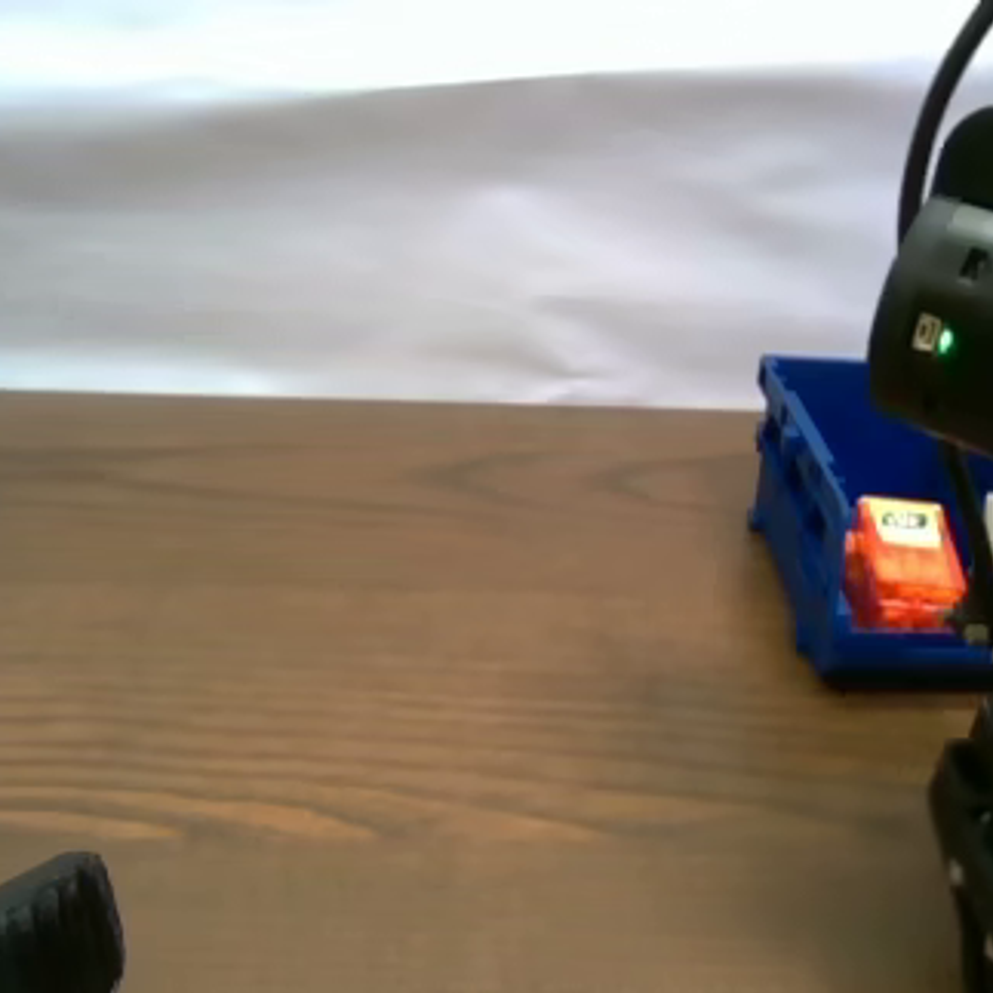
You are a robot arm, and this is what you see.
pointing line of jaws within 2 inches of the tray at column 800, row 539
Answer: No
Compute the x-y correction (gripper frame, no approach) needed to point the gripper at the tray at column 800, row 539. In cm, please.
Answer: Right: 7.3 centimetres; down: 10.6 centimetres
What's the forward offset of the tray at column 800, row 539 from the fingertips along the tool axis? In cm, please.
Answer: 30.9 centimetres
